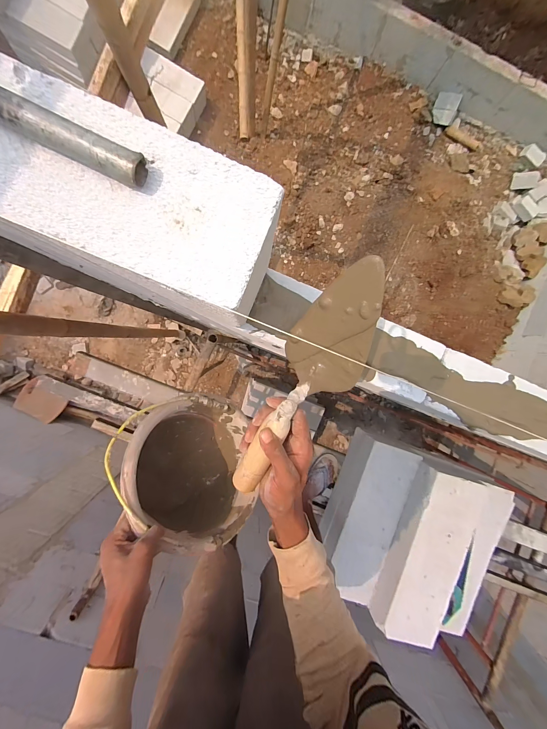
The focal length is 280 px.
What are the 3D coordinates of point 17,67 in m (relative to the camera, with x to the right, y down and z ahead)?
(-0.171, -0.198, 0.187)

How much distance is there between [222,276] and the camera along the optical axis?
204mm

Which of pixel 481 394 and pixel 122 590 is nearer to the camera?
pixel 122 590

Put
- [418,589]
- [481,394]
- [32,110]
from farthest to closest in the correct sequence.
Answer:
[418,589] > [481,394] > [32,110]

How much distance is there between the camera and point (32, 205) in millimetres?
192

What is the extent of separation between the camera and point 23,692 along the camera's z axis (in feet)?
3.21

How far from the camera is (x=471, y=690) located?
1.60 metres

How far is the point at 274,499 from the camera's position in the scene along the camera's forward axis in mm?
329

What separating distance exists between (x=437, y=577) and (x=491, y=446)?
4.266 ft

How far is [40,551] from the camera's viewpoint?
4.781ft

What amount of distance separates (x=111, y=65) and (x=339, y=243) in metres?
2.06

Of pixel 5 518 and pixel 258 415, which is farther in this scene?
pixel 5 518

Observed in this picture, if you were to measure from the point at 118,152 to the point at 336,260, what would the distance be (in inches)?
108.49

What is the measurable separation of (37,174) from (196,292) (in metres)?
0.13

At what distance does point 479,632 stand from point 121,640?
2454 mm

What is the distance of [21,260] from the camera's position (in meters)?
0.52

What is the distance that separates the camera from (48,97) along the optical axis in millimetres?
189

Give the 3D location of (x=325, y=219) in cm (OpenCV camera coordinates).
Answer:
(47.9, -134.8, 261.8)

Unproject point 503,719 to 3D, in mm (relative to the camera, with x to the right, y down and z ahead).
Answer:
(1228, 1901, 1508)

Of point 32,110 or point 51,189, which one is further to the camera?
point 51,189

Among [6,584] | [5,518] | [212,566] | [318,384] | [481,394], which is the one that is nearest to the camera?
[318,384]

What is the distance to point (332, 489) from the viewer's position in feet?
4.22

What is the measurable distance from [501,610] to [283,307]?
2.71m
